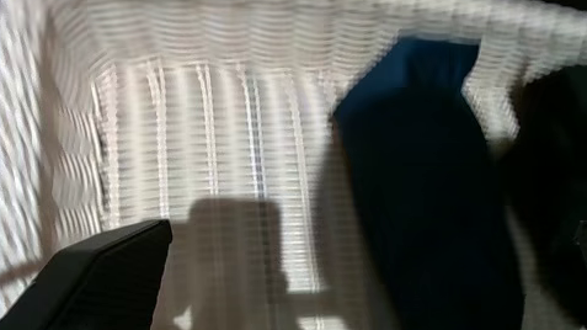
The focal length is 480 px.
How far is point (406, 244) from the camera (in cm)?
26.0
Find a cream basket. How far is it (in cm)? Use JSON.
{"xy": [169, 81], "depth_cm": 26.4}
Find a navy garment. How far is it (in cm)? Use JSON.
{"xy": [428, 198], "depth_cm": 26.1}
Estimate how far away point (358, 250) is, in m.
0.280
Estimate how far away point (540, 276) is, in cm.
31.8
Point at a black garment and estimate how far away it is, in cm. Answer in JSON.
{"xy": [576, 164], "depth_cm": 29.9}
